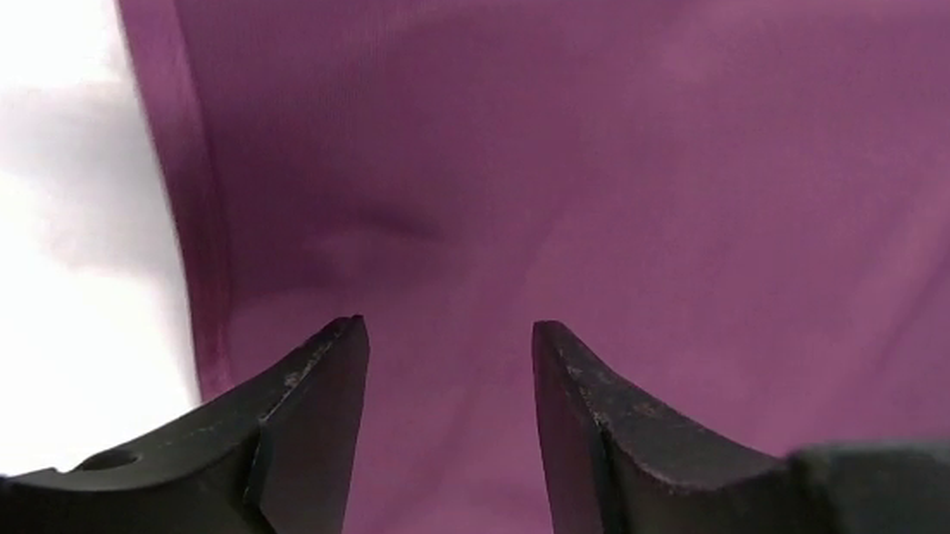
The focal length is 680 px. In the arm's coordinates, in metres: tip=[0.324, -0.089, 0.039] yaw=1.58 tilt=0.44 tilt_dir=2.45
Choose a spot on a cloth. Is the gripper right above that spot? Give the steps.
Cloth: at (728, 154)
Spot straight below the gripper: (424, 281)
Gap right in the image ≈ 0.082 m
Gap up in the image ≈ 0.022 m
Image right, in the arm's axes = (cos(yaw), sin(yaw)) = (cos(1.58), sin(1.58)) = (-0.009, 1.000)
Image up, in the arm's axes = (-sin(yaw), cos(yaw)) = (-1.000, -0.009)
Move = gap right * image right + gap up * image up = 0.082 * (-0.009, 1.000) + 0.022 * (-1.000, -0.009) = (-0.023, 0.082) m
New position = tip + move = (0.324, -0.089) + (-0.023, 0.082) = (0.301, -0.007) m
Distance to move = sqrt((-0.023)^2 + 0.082^2) = 0.085 m
Lined up (within 0.02 m)? 0.085 >= 0.02, so no
